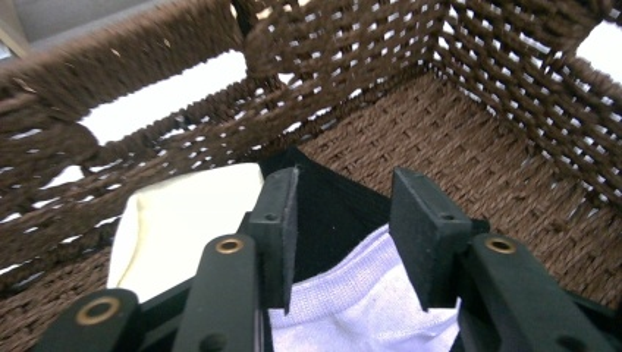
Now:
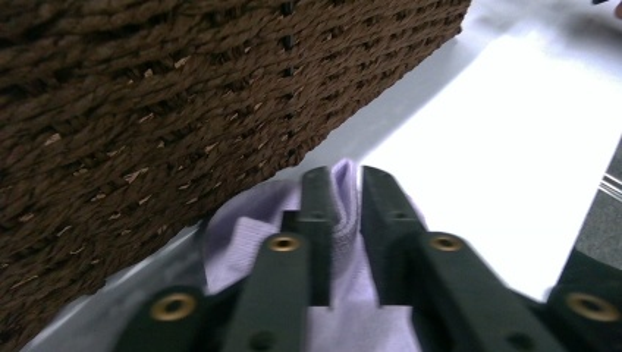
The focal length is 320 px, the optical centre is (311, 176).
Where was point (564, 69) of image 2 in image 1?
out of view
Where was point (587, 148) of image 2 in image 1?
out of view
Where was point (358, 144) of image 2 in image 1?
out of view
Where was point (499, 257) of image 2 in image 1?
out of view
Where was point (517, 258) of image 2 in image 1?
out of view
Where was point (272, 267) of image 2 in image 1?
on the gripper
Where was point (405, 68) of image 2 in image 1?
out of view
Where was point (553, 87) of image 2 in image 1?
out of view
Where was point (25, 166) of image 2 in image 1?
on the gripper
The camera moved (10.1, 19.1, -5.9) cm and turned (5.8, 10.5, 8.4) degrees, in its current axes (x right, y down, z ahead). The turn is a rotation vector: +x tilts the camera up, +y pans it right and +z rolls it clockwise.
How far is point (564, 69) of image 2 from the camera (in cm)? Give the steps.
Same point in image 1: out of view, so can't triangulate
Depth by eye ~ 24.1 cm
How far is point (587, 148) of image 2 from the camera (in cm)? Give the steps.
Same point in image 1: out of view, so can't triangulate
Depth by eye ~ 19.4 cm
